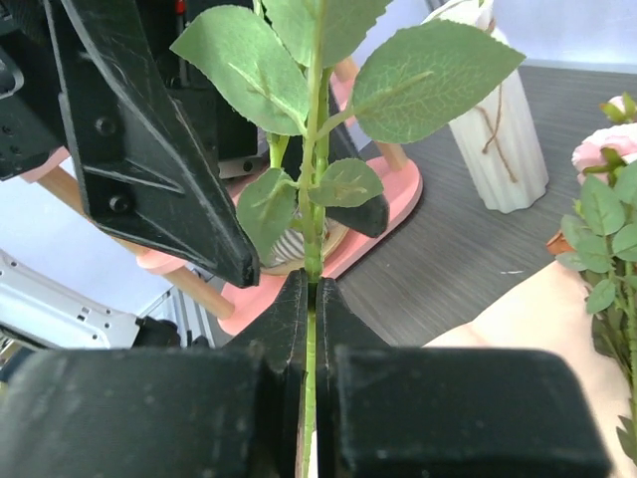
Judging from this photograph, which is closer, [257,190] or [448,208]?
[257,190]

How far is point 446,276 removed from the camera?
0.468 m

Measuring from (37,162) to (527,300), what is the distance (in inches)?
17.07

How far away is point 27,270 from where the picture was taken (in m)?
0.432

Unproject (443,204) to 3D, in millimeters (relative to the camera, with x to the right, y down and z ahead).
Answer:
(174, -48, 548)

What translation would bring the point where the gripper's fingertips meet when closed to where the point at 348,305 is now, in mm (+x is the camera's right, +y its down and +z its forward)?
(41, 71, 373)

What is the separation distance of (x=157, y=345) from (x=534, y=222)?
19.05 inches

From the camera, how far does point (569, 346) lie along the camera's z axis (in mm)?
345

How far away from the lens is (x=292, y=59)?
95 millimetres

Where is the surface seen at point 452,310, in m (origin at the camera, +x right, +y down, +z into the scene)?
(0.147, 0.080, 0.433)

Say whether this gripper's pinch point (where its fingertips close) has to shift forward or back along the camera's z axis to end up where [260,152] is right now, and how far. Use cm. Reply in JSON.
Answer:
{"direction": "forward", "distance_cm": 7.0}

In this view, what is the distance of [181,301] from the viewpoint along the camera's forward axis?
76.9 cm

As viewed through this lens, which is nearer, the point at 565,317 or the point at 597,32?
the point at 565,317

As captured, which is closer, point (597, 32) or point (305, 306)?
point (305, 306)

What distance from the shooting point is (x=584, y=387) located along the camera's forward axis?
31.9 centimetres

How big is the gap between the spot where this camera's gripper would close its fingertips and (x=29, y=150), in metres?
0.211

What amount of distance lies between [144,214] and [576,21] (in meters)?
0.696

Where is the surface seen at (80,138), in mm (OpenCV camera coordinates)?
(-86, -36, 138)

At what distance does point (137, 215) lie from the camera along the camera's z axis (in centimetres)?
14.9

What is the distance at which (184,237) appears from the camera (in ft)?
0.432

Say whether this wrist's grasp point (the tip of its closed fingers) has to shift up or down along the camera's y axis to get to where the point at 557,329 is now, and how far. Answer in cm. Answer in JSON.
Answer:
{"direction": "down", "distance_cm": 6.6}

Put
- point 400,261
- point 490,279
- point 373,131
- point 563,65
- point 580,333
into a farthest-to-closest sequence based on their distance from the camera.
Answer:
1. point 563,65
2. point 400,261
3. point 490,279
4. point 580,333
5. point 373,131

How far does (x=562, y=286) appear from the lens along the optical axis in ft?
1.257

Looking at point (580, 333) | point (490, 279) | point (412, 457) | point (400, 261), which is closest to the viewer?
point (412, 457)

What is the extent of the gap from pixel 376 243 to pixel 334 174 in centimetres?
45.7

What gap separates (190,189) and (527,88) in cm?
66.2
